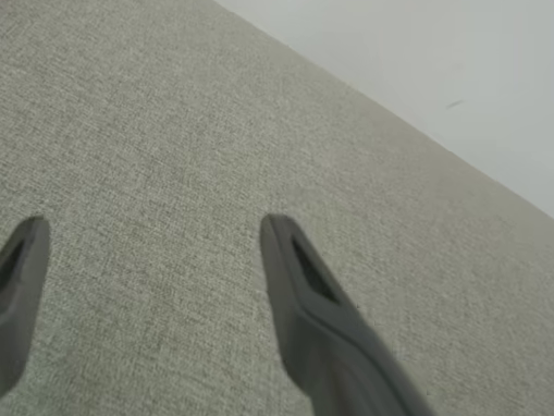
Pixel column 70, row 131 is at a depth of 19.2 cm.
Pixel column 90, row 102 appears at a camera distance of 20.9 cm.
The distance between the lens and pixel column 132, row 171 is 19.9 cm.
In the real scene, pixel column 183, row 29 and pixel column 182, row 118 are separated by 8.8 cm, point to point.
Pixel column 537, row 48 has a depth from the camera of 61.3 cm.
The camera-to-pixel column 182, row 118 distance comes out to 24.1 cm.
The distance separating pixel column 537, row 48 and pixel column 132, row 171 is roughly 54.1 cm.
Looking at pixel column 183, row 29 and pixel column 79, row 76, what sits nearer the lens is pixel column 79, row 76.
